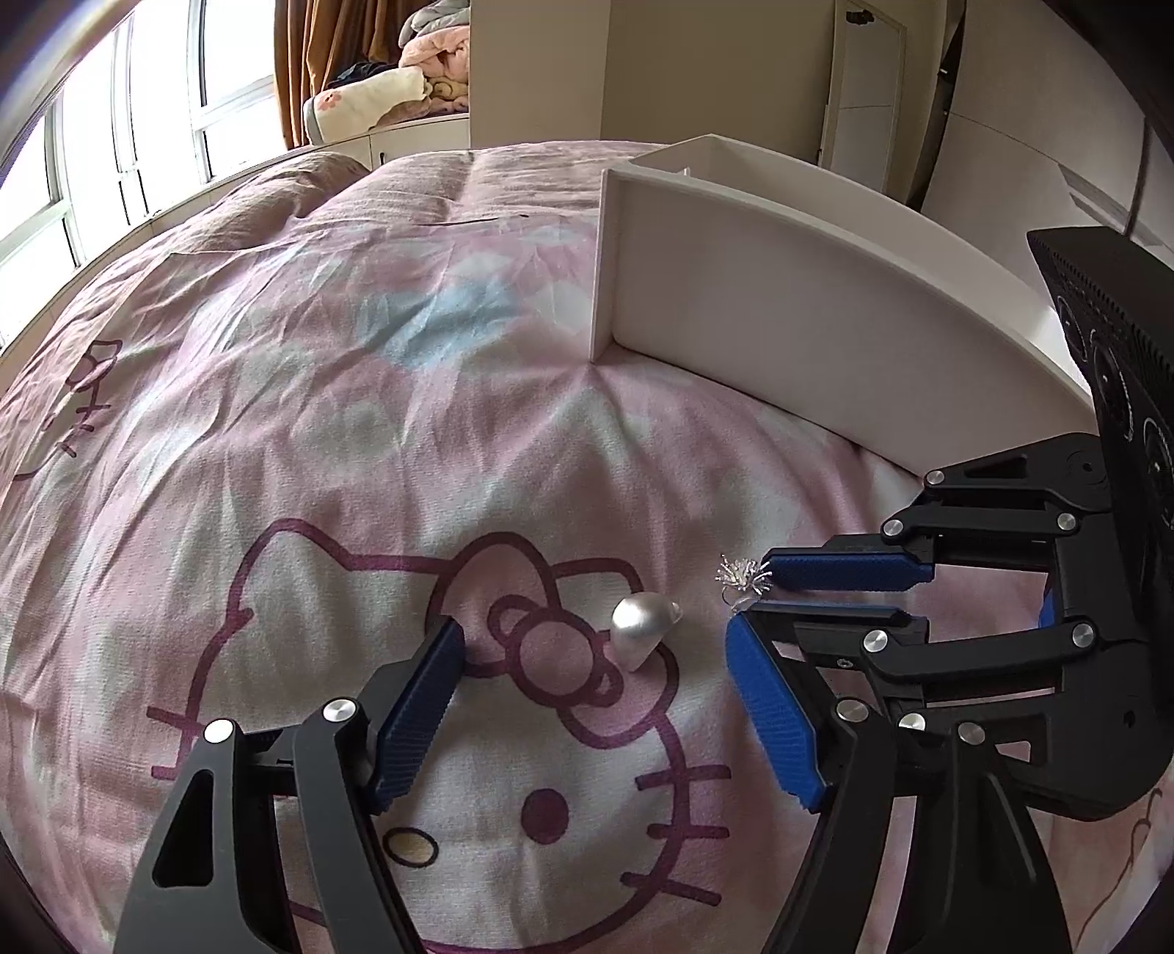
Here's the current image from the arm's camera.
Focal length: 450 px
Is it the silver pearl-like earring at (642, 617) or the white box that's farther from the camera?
The more distant is the white box.
